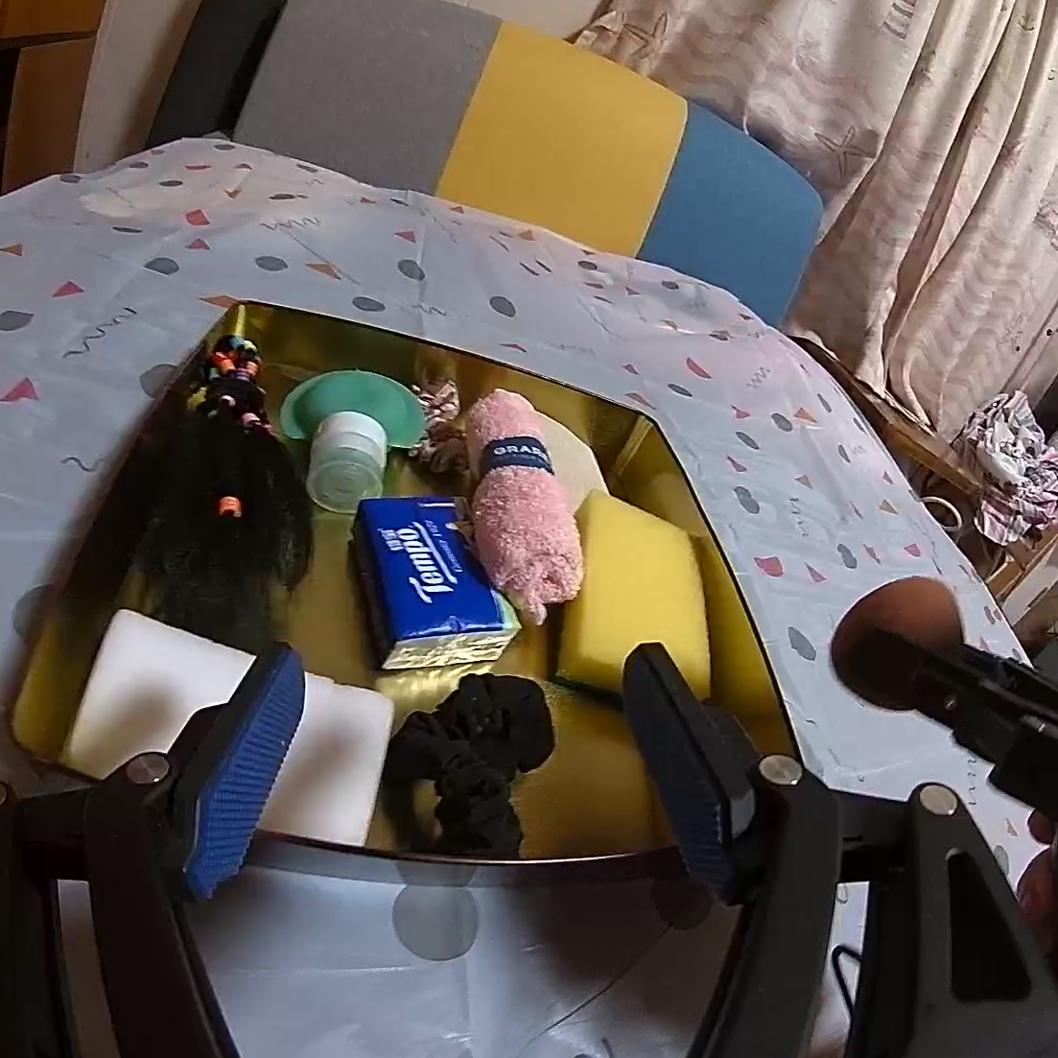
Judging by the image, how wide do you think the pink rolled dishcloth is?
About 4.6cm, judging by the image.
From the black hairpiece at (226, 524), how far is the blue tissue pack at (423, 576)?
Around 8.0cm, point to point.
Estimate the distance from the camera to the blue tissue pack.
I'd say 23.2cm.
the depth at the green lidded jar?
Approximately 26.3cm.
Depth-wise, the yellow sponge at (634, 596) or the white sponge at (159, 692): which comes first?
Looks like the white sponge.
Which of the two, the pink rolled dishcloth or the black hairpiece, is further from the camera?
the pink rolled dishcloth
